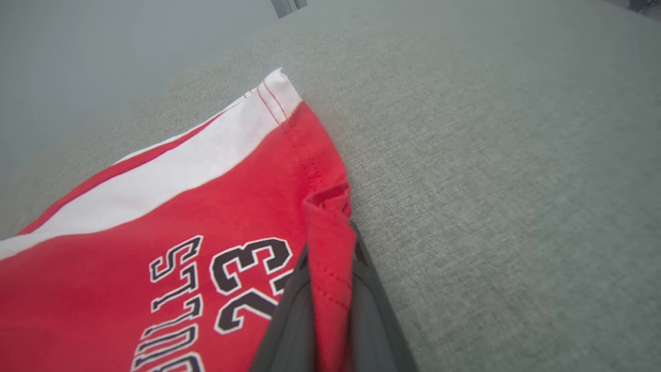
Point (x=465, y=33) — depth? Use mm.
156 millimetres.
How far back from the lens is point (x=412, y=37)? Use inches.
6.6 inches.
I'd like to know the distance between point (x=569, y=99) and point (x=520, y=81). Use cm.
2.3 centimetres.
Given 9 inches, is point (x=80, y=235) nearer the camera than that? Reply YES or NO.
YES.
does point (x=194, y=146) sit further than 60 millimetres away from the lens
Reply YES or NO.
YES.
